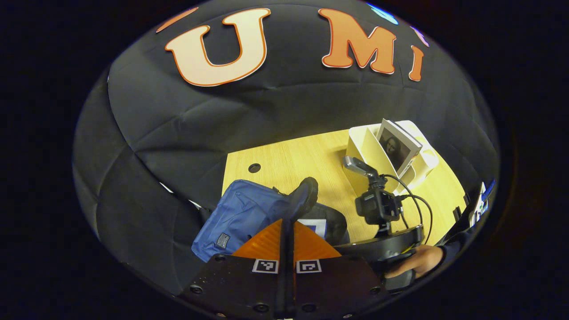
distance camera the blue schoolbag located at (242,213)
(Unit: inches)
14.1
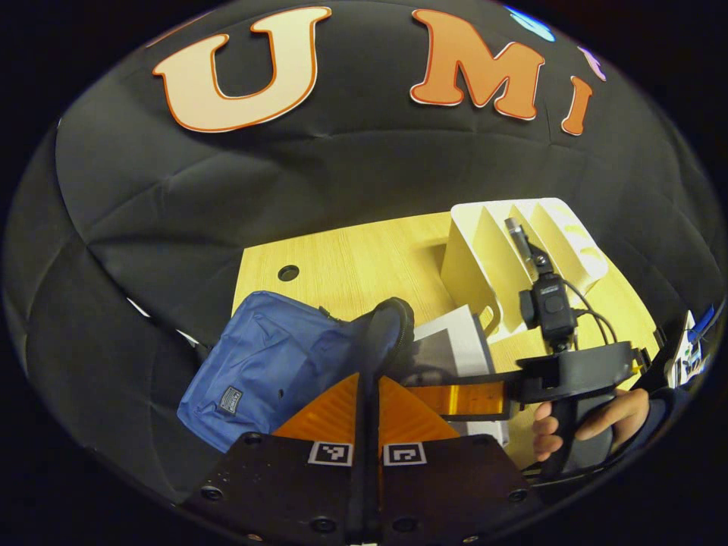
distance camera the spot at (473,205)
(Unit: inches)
17.5
